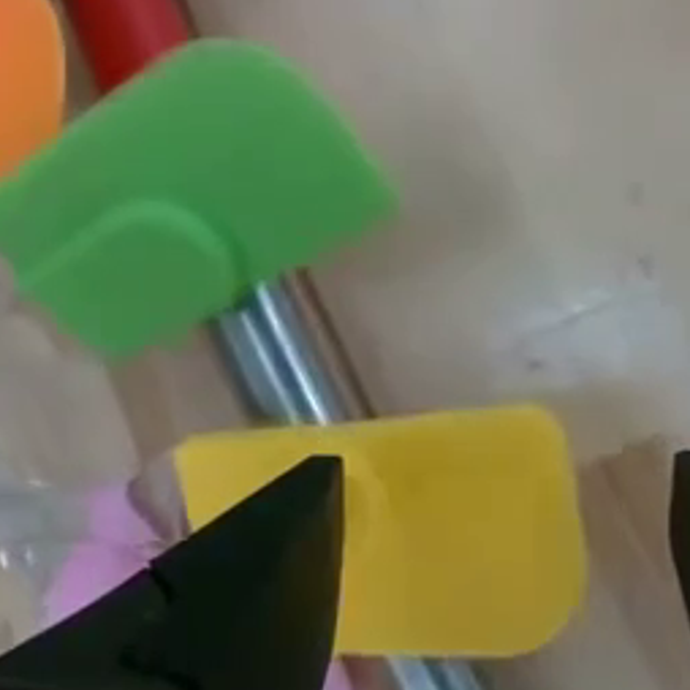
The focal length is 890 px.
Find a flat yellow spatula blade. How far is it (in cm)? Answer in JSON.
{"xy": [387, 528], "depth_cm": 12.0}
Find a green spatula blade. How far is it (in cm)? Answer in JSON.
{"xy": [180, 194], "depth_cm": 11.2}
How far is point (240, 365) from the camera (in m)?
0.142
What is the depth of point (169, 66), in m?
0.107
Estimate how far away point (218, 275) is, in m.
0.114
